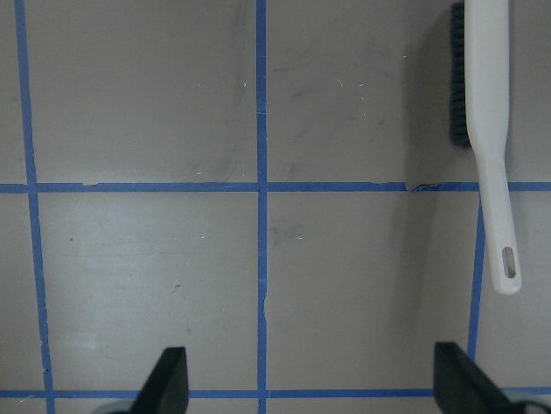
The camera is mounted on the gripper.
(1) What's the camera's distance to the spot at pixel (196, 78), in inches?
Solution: 16.4 in
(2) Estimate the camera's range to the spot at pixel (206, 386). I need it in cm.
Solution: 46.8 cm
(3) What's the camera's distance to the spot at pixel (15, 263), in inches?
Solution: 17.5 in
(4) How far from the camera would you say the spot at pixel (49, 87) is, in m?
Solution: 0.416 m
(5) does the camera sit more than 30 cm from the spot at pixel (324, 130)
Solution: yes
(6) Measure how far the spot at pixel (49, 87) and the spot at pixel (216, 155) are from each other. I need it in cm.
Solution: 18.3 cm
